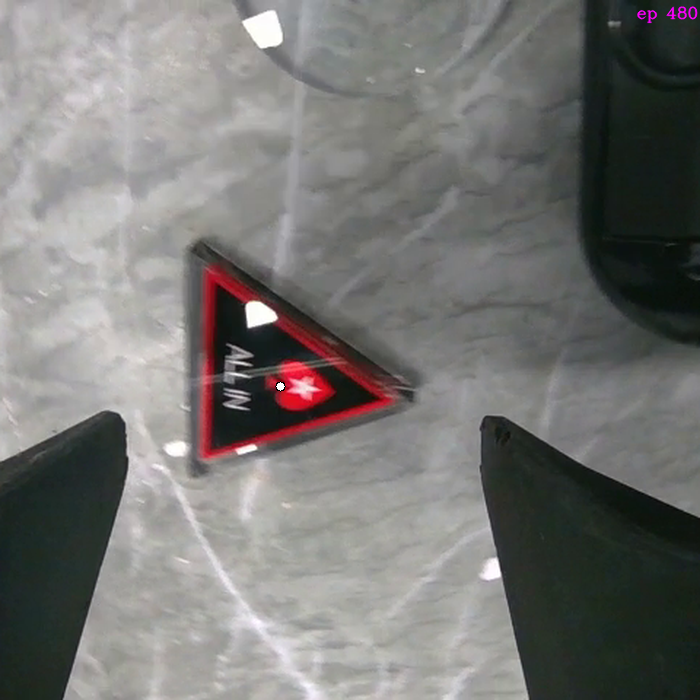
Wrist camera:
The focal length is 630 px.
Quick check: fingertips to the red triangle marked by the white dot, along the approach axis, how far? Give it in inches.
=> 0.8 in
